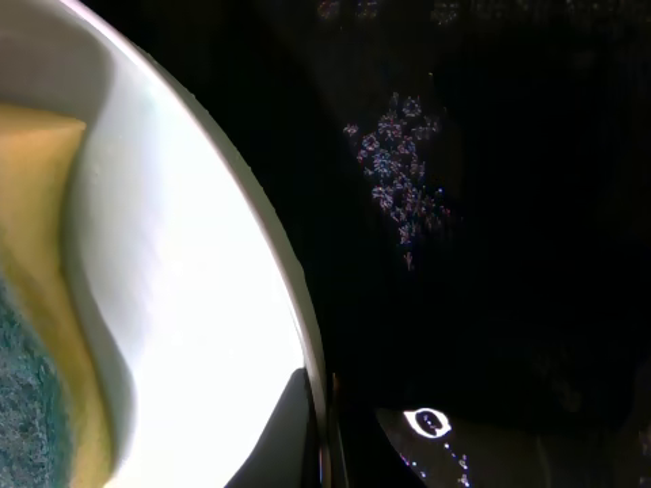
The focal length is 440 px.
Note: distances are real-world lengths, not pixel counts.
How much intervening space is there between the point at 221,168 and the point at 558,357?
0.246ft

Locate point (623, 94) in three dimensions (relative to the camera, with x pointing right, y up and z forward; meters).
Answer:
(0.046, 0.023, 0.069)

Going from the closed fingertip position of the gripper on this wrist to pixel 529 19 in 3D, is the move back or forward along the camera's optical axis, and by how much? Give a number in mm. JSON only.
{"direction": "back", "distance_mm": 24}

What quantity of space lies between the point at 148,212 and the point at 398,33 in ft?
0.22

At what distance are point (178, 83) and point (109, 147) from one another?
0.97 inches

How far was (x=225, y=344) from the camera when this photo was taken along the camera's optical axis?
10.5 centimetres

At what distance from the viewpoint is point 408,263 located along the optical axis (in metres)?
0.09

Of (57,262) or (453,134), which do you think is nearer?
(453,134)

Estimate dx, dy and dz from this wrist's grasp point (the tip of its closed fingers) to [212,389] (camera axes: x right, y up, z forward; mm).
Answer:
(-26, -3, 17)

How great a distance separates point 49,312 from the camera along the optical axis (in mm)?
112

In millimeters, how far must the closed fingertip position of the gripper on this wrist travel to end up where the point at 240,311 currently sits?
26

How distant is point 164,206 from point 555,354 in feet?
0.29

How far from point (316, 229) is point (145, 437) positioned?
0.09m

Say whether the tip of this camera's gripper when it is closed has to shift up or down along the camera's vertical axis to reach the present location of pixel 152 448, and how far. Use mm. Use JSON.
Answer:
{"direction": "down", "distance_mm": 25}

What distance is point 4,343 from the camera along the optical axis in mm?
108

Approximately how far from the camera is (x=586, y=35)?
6.9 centimetres

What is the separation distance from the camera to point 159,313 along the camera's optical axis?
0.367 ft

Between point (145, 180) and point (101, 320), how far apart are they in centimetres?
4.5

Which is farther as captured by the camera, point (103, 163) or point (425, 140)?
point (103, 163)

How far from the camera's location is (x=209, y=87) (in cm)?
9.3

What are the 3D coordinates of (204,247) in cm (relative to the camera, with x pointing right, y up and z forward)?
(-2.8, -0.1, 10.0)

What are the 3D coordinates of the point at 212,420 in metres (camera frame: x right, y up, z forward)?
(-0.030, -0.047, 0.116)

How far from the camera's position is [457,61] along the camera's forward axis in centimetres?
7.6

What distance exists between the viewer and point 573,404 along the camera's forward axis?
0.279ft
